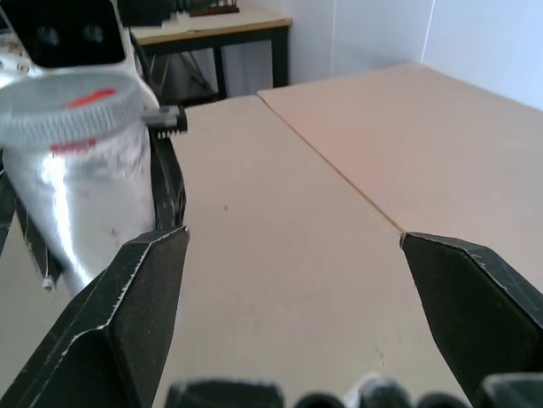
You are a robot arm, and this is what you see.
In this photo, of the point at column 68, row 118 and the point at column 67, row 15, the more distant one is the point at column 67, row 15.
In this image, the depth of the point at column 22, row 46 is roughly 14 cm.
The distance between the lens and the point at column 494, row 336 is 7 cm.
